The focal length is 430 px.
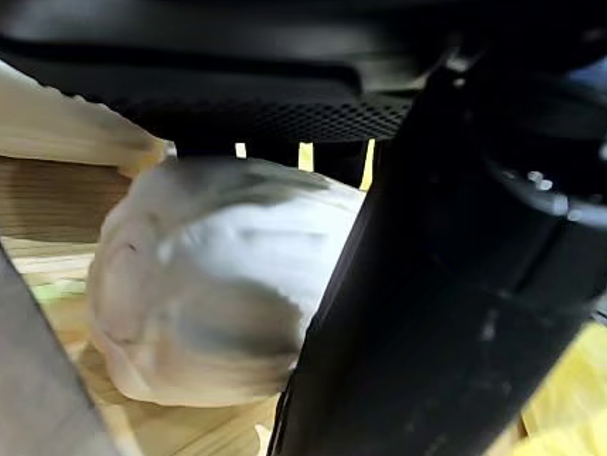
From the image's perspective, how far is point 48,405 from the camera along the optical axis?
62mm

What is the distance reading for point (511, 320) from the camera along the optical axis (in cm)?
4.9

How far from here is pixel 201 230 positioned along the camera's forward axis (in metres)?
0.080

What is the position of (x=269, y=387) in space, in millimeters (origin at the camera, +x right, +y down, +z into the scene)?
(-6, 30, 77)

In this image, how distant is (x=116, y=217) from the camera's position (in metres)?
0.087

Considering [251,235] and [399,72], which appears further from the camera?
[251,235]

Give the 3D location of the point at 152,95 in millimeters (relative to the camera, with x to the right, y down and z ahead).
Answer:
(-22, -19, 66)

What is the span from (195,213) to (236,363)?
2.9 cm

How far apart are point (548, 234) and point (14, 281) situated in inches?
3.03

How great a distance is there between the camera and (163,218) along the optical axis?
82mm

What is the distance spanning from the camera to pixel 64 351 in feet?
0.220

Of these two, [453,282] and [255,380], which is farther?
[255,380]

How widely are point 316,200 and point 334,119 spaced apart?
21 millimetres

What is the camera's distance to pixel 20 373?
0.203ft

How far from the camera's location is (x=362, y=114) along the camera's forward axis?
0.072 meters

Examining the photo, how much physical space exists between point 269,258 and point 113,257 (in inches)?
1.26

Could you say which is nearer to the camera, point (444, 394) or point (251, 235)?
point (444, 394)

